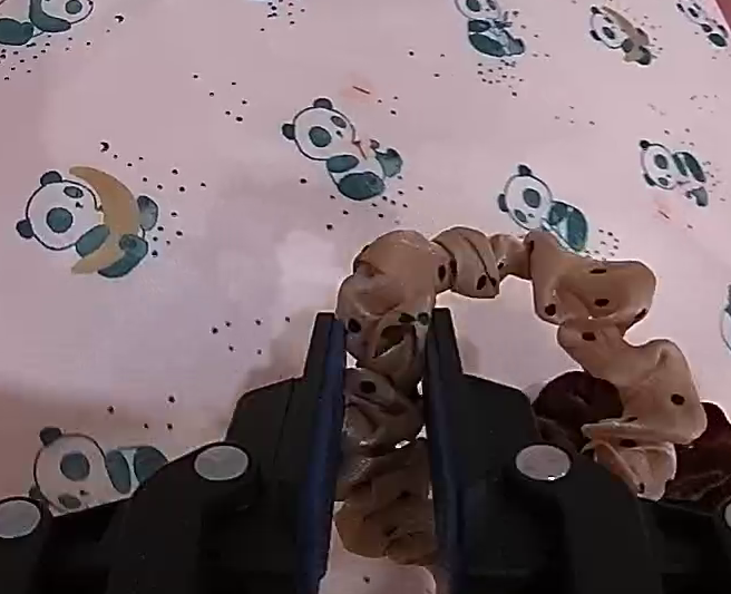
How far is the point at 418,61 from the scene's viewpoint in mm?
222

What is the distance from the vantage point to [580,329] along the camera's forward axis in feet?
0.411

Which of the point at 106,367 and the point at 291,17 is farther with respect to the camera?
the point at 291,17

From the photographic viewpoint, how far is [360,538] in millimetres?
131

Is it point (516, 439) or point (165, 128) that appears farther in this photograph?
point (165, 128)

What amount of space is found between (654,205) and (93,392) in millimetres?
200

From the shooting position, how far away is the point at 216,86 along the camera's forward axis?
0.192m

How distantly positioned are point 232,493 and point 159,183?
0.394 ft

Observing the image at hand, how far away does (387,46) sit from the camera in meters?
0.219

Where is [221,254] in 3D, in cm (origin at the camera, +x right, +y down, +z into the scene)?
(-3.8, -1.0, 17.8)

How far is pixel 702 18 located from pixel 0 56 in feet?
1.050

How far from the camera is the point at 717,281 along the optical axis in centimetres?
23.9

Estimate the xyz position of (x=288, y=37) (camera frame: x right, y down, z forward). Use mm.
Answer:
(-25, -82, 206)

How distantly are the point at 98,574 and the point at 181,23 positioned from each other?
17.1 cm

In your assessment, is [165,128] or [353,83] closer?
[165,128]

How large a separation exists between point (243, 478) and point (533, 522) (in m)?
0.034

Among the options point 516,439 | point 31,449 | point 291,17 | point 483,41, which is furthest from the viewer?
point 483,41

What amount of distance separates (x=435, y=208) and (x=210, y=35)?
0.088m

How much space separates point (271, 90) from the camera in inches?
7.79

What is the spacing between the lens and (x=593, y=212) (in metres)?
0.228

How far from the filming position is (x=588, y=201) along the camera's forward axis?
0.229 metres

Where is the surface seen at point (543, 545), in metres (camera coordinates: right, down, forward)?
(0.020, 0.030, 0.075)

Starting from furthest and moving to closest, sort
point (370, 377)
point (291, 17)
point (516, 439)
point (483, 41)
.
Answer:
1. point (483, 41)
2. point (291, 17)
3. point (370, 377)
4. point (516, 439)
